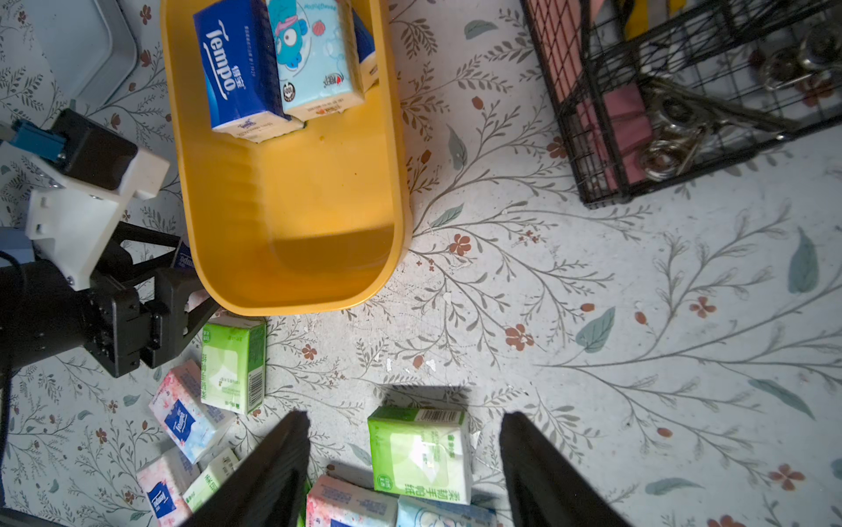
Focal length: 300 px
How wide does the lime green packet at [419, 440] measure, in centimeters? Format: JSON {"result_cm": 7.4}
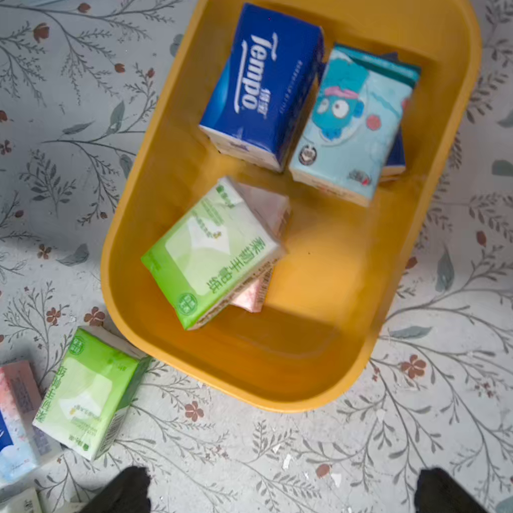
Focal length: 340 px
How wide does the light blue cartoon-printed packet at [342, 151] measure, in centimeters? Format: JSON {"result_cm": 4.9}
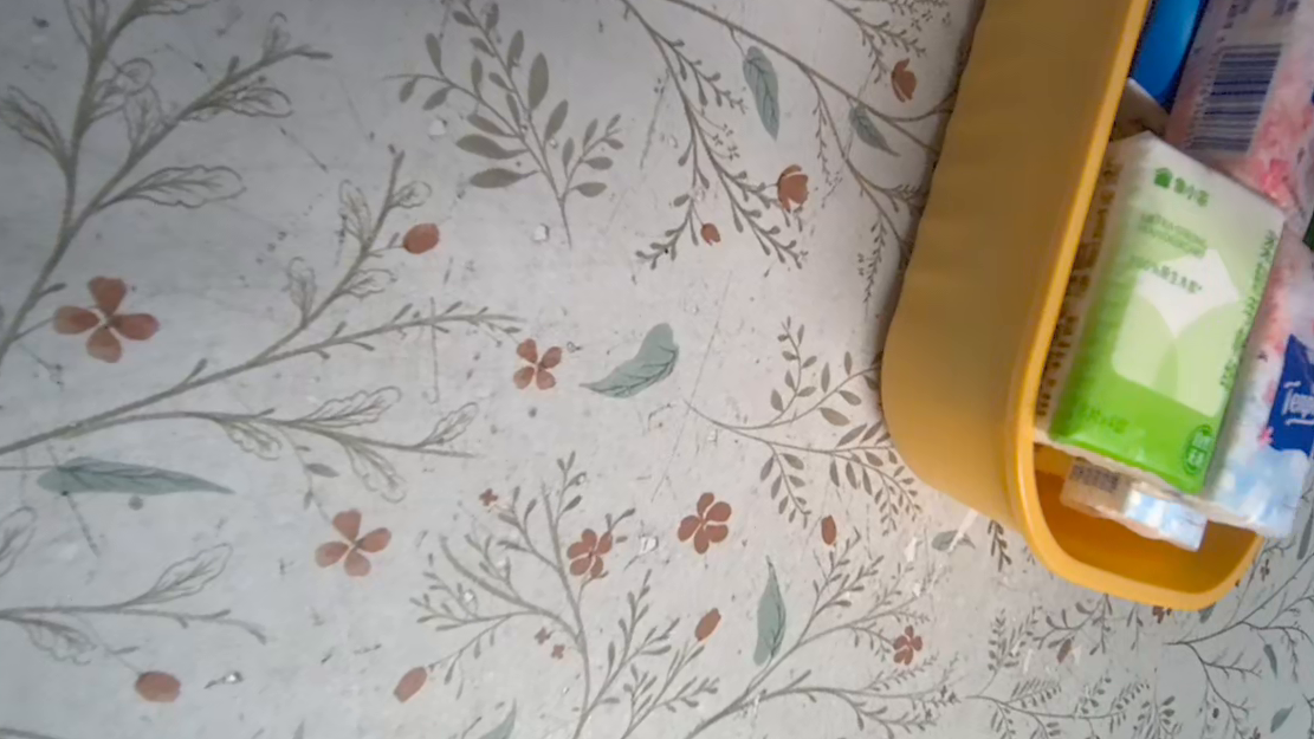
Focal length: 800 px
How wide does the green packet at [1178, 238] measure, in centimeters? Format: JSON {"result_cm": 4.6}
